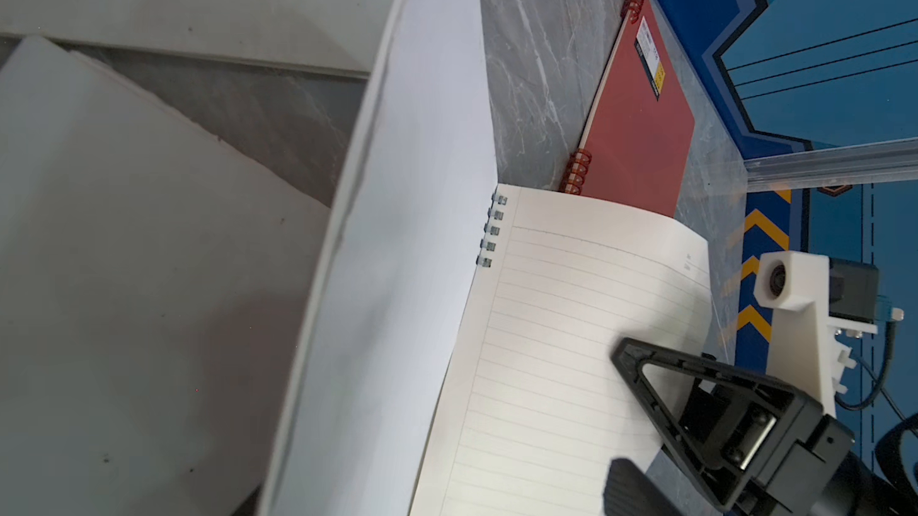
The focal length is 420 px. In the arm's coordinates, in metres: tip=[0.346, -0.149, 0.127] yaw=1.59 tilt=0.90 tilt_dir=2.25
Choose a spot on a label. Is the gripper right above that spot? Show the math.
Label: at (646, 46)
Spot straight below the gripper: (270, 382)
Error right in the picture ≈ 0.357 m
Error up in the picture ≈ 0.244 m
Picture right, in the arm's axes = (cos(yaw), sin(yaw)) = (cos(1.59), sin(1.59)) = (-0.019, 1.000)
Picture up, in the arm's axes = (-sin(yaw), cos(yaw)) = (-1.000, -0.019)
Move = error right × picture right + error up × picture up = 0.357 × (-0.019, 1.000) + 0.244 × (-1.000, -0.019) = (-0.251, 0.352) m
Goal = tip + move = (0.346, -0.149) + (-0.251, 0.352) = (0.095, 0.203) m
Distance to move = √((-0.251)² + 0.352²) = 0.432 m
Lined up (within 0.02 m)? 0.432 ≥ 0.02, so no
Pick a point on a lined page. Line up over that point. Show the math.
Lined page: at (591, 274)
Spot straight below the gripper: (270, 382)
Error right in the picture ≈ 0.162 m
Error up in the picture ≈ 0.039 m
Picture right, in the arm's axes = (cos(yaw), sin(yaw)) = (cos(1.59), sin(1.59)) = (-0.019, 1.000)
Picture up, in the arm's axes = (-sin(yaw), cos(yaw)) = (-1.000, -0.019)
Move = error right × picture right + error up × picture up = 0.162 × (-0.019, 1.000) + 0.039 × (-1.000, -0.019) = (-0.042, 0.161) m
Goal = tip + move = (0.346, -0.149) + (-0.042, 0.161) = (0.304, 0.012) m
Distance to move = √((-0.042)² + 0.161²) = 0.166 m
Already lined up (within 0.02 m)? 0.166 ≥ 0.02, so no
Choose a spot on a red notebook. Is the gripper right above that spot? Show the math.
Red notebook: at (629, 159)
Spot straight below the gripper: (270, 382)
Error right in the picture ≈ 0.321 m
Error up in the picture ≈ 0.134 m
Picture right, in the arm's axes = (cos(yaw), sin(yaw)) = (cos(1.59), sin(1.59)) = (-0.019, 1.000)
Picture up, in the arm's axes = (-sin(yaw), cos(yaw)) = (-1.000, -0.019)
Move = error right × picture right + error up × picture up = 0.321 × (-0.019, 1.000) + 0.134 × (-1.000, -0.019) = (-0.140, 0.318) m
Goal = tip + move = (0.346, -0.149) + (-0.140, 0.318) = (0.206, 0.169) m
Distance to move = √((-0.140)² + 0.318²) = 0.347 m
Lined up (within 0.02 m)? 0.347 ≥ 0.02, so no
